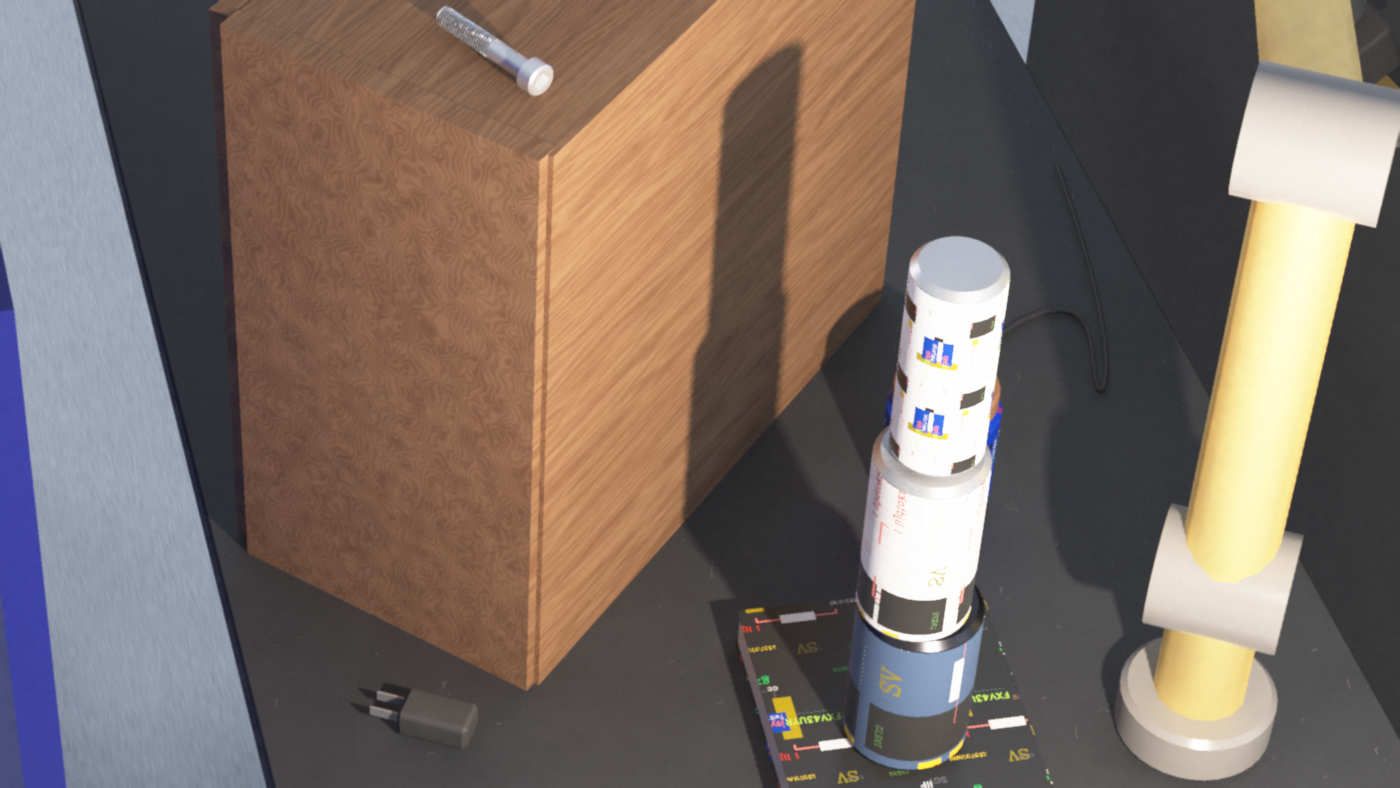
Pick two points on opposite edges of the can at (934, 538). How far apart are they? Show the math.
Actual size ≈ 6.4 cm
Endpoints: (864, 528), (979, 545)
Size in pixels = sqrt((979 - 864)^2 + (545 - 528)^2) = 116 px
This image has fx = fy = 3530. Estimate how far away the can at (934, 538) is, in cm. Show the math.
Distance from the camera = focal length * actual size / size in pixels = 3530 * 6.4 / 116 = 194.8 cm
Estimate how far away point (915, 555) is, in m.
1.953
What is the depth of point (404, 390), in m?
2.040
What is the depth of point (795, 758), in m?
2.083
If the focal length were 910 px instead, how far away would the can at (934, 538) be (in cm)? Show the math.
Distance from the camera = focal length * actual size / size in pixels = 910 * 6.4 / 116 = 50.2 cm
